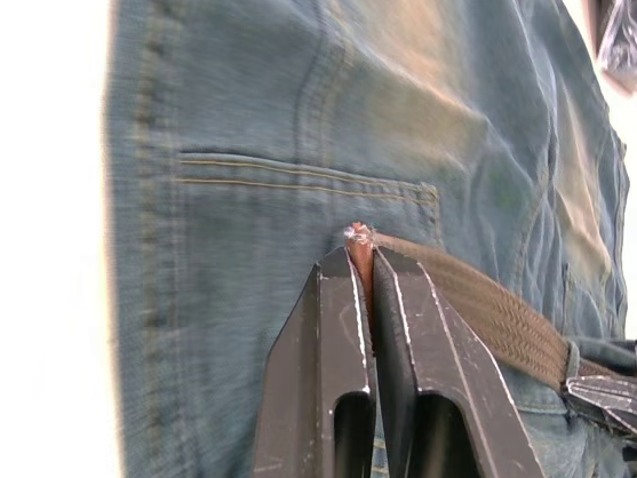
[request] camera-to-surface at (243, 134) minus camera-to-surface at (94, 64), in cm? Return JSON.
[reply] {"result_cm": 2.4}
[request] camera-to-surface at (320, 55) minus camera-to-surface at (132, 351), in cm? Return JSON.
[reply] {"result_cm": 5.7}
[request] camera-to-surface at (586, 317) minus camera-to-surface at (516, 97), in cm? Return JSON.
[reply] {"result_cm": 6.1}
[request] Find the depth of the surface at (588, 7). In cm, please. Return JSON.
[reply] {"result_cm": 50.1}
